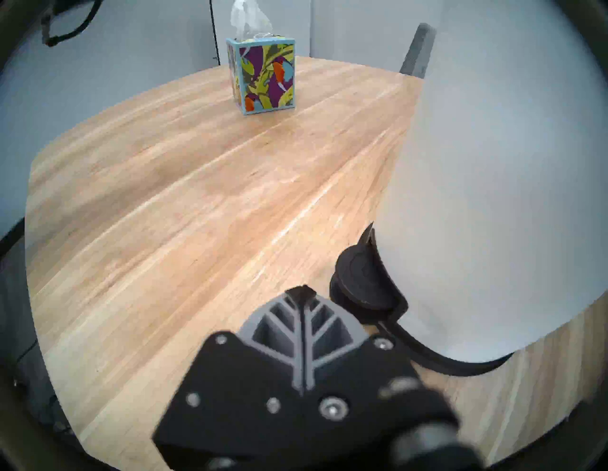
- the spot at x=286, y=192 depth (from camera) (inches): 11.4
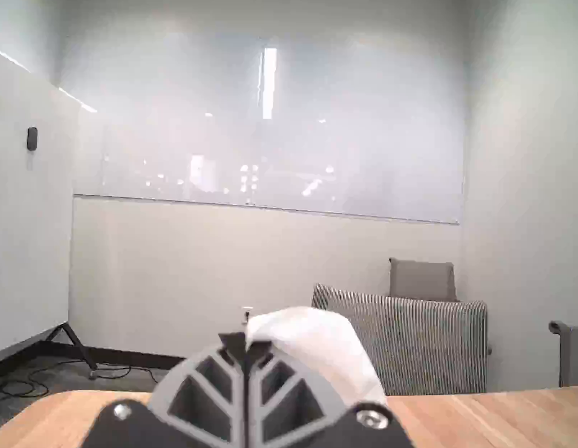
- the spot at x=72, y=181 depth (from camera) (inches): 83.2
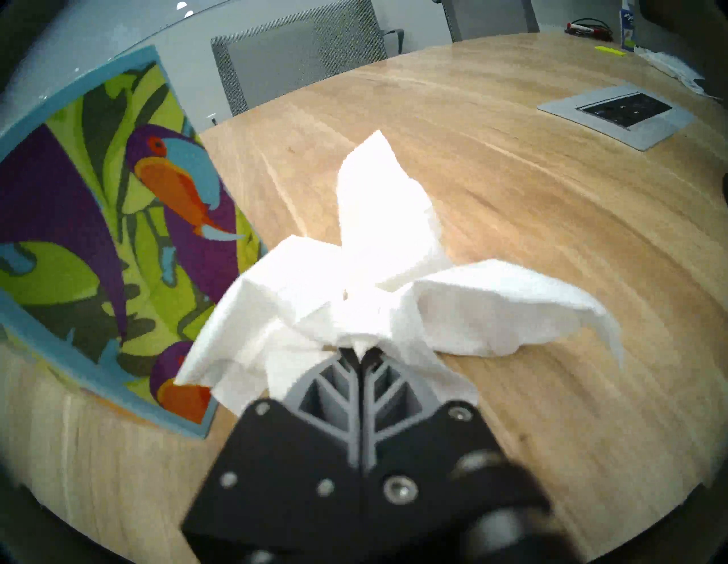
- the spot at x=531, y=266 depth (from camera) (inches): 5.2
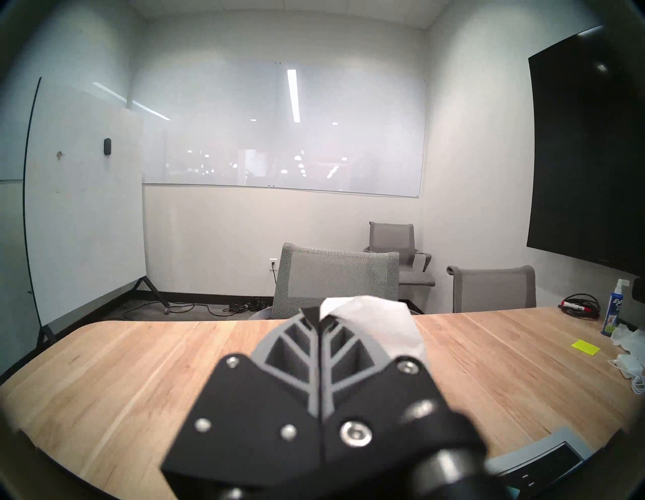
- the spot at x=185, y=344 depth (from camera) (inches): 20.6
